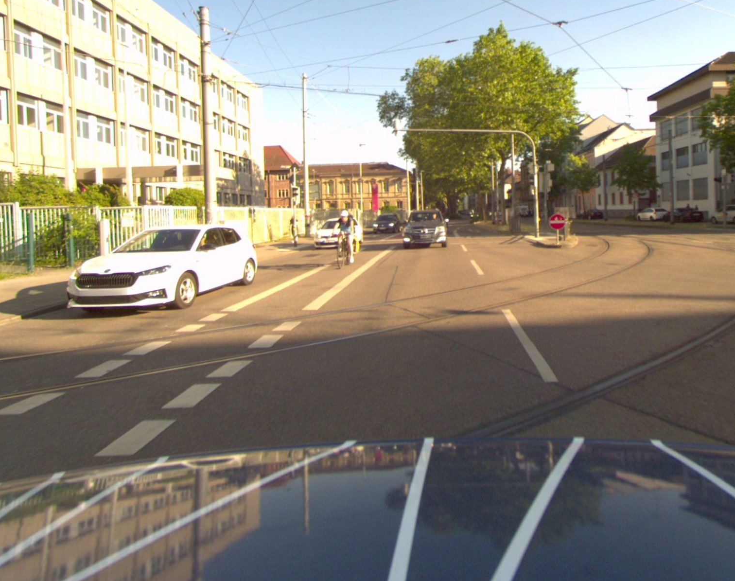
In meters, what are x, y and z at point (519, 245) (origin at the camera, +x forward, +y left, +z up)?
(19.13, -6.92, 1.98)

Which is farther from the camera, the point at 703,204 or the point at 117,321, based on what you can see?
the point at 703,204

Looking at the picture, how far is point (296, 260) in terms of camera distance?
17215 mm

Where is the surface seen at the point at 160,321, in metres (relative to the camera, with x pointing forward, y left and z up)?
(7.93, 3.28, -0.43)

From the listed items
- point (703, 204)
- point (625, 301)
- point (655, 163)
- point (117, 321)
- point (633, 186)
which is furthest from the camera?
point (655, 163)

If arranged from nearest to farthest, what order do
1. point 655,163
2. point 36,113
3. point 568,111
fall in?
point 568,111
point 36,113
point 655,163

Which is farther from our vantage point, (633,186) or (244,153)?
(244,153)

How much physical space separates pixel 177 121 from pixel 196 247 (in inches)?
1724

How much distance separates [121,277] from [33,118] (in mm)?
36577

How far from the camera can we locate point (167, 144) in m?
48.4

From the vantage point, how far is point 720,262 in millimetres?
11652

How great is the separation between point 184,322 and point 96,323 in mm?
1492

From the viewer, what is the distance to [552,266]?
484 inches

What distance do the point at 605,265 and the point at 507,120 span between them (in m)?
18.0

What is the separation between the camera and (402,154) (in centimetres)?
5592

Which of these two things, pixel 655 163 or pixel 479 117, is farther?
pixel 655 163

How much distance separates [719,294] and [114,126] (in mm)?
44138

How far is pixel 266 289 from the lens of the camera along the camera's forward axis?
421 inches

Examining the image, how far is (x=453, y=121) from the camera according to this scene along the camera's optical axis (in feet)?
113

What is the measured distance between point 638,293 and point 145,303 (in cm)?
872

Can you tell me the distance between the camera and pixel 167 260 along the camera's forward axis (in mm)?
8101

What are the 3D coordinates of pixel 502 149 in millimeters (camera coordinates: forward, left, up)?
(31493, -10393, 10636)

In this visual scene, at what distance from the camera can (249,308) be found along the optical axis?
8597 millimetres
